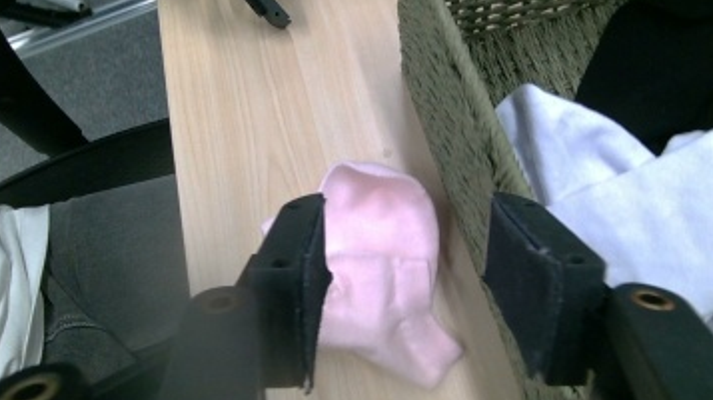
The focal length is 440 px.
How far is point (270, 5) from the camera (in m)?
0.329
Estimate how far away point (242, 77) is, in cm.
33.9
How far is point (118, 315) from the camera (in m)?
0.387
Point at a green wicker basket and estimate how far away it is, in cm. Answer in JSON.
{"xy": [502, 21], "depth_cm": 29.9}
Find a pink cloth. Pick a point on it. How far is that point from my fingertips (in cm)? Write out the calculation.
Where the fingertips would meet: at (403, 226), depth ≈ 11.2 cm
Pink cloth: at (382, 241), depth ≈ 27.7 cm
Ahead = object depth − fingertip depth = 27.7 − 11.2 = 16.5 cm
Right of the fingertips ≈ 0.0 cm
Down from the fingertips ≈ 1.9 cm
Straight-line distance = √(ahead² + right² + down²) = √(16.5² + 0.0² + 1.9²) = 16.6 cm
